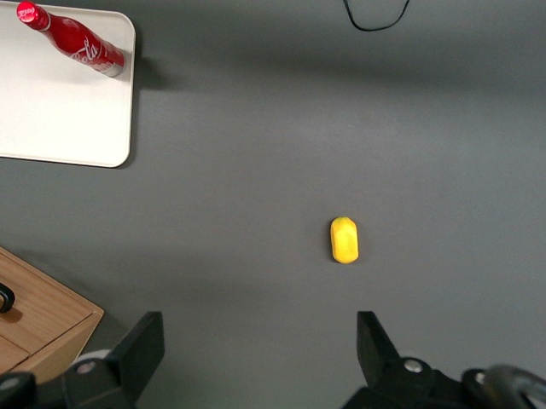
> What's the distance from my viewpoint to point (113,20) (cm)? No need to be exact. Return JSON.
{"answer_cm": 57}
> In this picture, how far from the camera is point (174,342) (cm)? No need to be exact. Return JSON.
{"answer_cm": 63}
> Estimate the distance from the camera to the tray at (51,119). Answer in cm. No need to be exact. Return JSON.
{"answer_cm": 59}
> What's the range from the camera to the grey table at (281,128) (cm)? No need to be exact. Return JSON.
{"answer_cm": 58}
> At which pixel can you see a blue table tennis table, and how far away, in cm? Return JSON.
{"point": null, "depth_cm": null}
